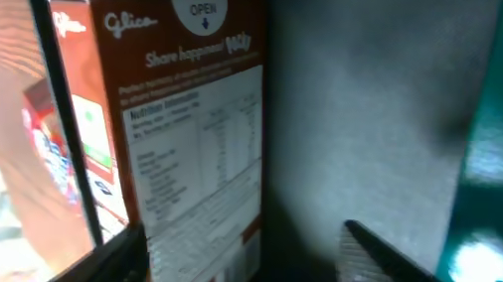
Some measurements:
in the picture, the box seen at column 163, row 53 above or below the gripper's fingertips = above
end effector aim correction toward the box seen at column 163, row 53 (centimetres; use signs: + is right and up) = (-2.1, 5.2)
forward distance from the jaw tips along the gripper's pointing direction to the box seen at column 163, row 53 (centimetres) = 2.0
